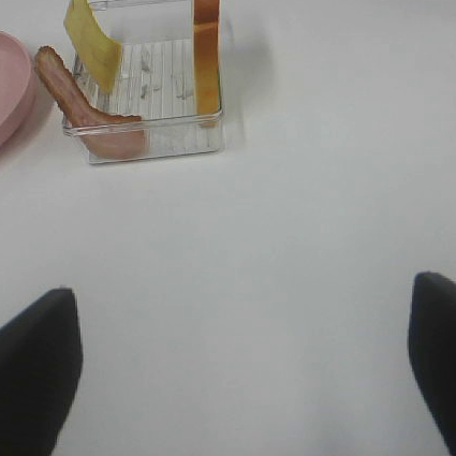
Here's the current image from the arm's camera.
(1) Report fingertip-to-bacon strip at (119, 145) range.
[A] 35.9 cm
[B] 20.7 cm
Solution: A
